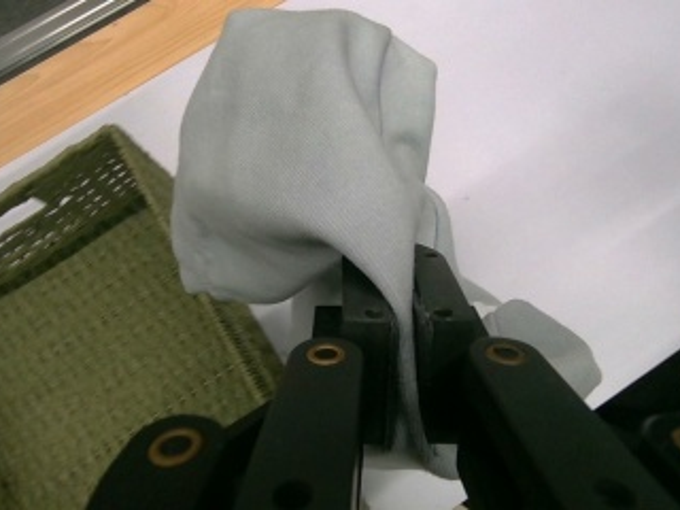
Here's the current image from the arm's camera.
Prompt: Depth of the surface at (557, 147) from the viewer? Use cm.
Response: around 44.8 cm

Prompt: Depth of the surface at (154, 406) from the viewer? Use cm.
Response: around 40.6 cm

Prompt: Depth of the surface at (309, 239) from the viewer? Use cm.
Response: around 10.0 cm

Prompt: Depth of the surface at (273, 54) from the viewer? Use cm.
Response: around 11.8 cm

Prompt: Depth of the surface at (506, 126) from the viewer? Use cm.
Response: around 45.2 cm

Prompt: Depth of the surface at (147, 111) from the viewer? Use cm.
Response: around 45.8 cm

